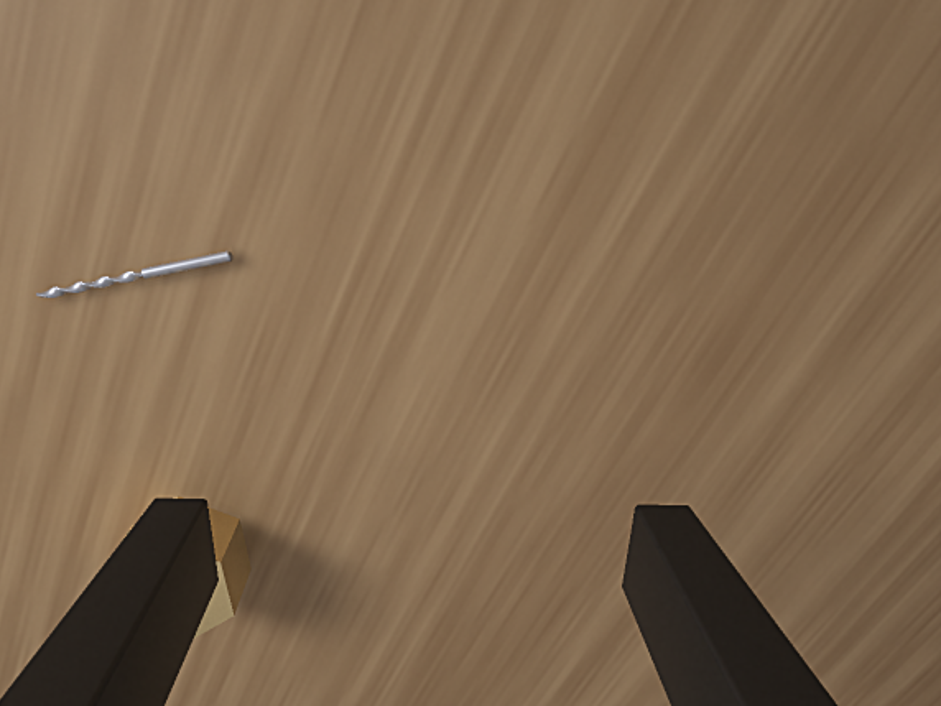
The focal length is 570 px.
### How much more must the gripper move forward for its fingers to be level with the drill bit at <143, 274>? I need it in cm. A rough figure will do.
~8 cm

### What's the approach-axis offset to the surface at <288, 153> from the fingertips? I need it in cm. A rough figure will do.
~8 cm

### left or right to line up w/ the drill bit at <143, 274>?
Left

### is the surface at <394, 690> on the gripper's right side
Nope

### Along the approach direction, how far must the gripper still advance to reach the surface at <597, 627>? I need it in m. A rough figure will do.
~0.09 m

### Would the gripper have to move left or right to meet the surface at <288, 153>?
Left

